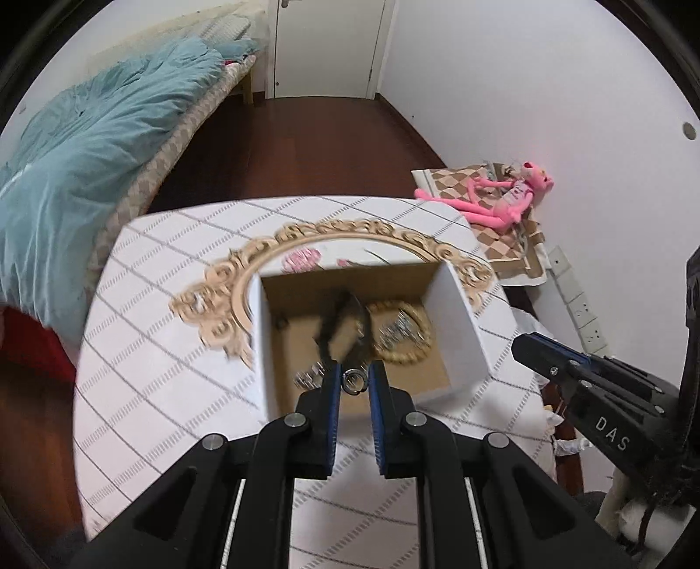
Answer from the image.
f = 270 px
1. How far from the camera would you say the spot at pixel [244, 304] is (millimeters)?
273 mm
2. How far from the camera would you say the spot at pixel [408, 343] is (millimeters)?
274 mm
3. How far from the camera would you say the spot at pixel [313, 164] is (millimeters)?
1183 mm
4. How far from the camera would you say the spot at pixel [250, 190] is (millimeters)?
1027 mm
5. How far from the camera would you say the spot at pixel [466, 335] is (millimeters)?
226 mm
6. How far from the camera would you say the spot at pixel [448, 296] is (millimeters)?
249 mm
